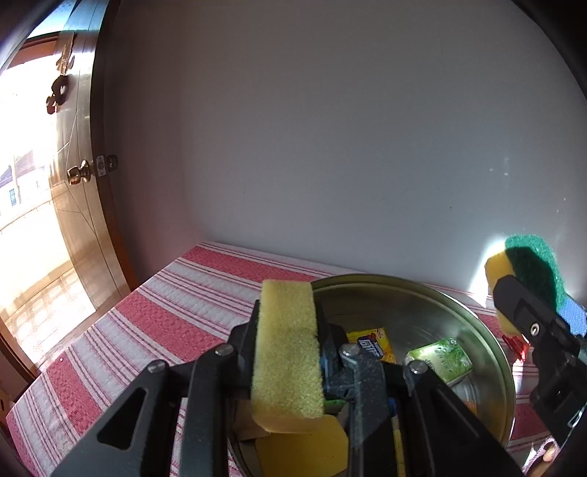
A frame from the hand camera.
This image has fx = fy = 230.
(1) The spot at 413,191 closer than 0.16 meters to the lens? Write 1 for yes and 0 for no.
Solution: 0
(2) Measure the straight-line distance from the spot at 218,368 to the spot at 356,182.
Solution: Roughly 0.324 meters
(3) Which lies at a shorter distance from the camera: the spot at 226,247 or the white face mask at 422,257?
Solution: Not in the image
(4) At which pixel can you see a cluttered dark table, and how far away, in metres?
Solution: Not in view
